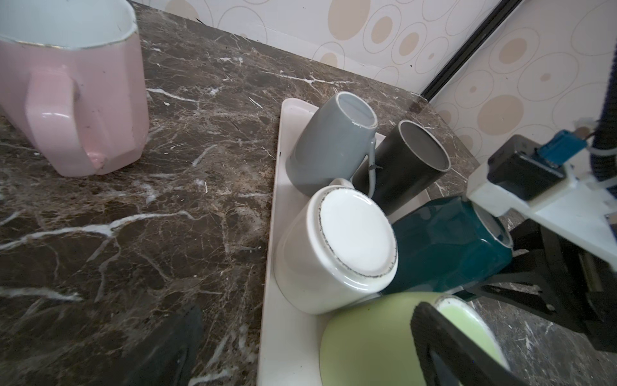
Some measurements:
Split the photo with one vertical cut so the green mug @ (367, 350) and the pink mug @ (71, 67) land in different parts: is the green mug @ (367, 350) in the right or left part?
right
Would a coin placed midway between the pink mug @ (71, 67) and the dark teal mug @ (455, 243) be on the left of the dark teal mug @ (455, 243) in the photo?
yes
Suppose I mirror this picture across its vertical axis. Would the dark teal mug @ (455, 243) then appear on the left or right?
left
